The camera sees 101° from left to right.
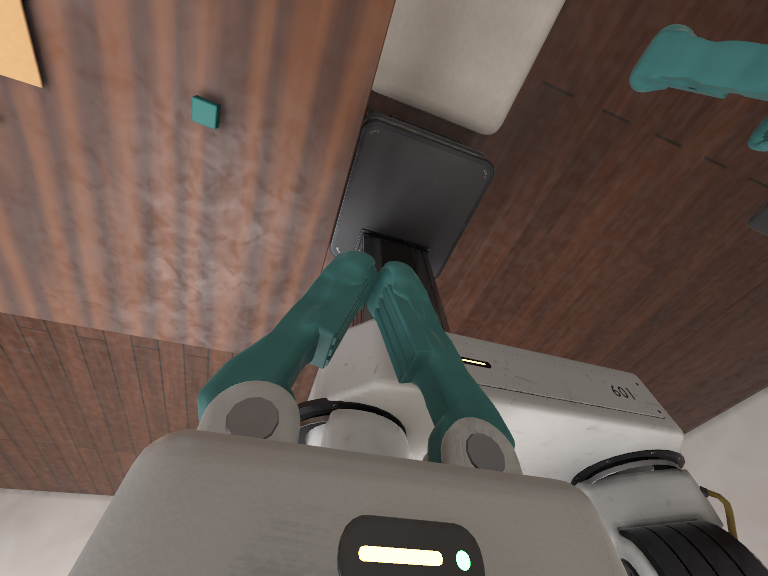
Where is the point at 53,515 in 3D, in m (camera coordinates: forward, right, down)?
(2.480, -2.601, 1.791)

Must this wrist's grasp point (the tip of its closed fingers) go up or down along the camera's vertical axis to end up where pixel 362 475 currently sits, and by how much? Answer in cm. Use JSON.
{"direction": "down", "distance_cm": 3.0}

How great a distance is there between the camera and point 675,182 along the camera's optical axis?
1215 mm

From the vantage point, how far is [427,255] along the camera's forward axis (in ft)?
3.369

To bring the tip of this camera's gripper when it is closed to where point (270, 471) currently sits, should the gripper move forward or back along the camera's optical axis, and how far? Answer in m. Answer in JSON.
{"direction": "back", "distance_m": 0.082}

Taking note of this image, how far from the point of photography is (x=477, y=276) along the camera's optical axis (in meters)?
1.445

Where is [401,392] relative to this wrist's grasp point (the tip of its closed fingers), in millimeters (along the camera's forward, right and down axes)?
(136, 19, 90)

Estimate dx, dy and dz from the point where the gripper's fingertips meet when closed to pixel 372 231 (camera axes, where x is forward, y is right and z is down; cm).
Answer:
(88.1, -3.2, -17.6)

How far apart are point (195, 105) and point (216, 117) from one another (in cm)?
2.2

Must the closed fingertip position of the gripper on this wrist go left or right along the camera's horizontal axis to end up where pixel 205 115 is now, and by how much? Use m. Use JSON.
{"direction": "left", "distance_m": 0.194}

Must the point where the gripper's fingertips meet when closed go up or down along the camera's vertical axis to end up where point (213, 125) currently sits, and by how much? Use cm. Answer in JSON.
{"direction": "up", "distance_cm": 18.0}

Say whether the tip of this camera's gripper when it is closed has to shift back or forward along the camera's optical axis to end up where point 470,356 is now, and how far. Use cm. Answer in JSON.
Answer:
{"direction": "forward", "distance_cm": 18.5}

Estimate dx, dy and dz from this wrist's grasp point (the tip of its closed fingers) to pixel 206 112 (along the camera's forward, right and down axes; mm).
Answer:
(226, -192, -190)

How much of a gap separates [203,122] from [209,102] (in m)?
0.023

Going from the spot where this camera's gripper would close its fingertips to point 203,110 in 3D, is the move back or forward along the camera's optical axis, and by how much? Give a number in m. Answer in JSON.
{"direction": "forward", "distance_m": 0.224}

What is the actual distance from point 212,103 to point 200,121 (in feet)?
0.082

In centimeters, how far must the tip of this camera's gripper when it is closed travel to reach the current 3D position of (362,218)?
88.4

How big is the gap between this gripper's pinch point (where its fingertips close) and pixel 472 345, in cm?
22.9

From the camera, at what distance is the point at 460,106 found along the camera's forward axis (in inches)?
37.12

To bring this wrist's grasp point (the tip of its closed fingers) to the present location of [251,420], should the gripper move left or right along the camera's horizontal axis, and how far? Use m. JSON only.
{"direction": "left", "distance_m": 0.020}
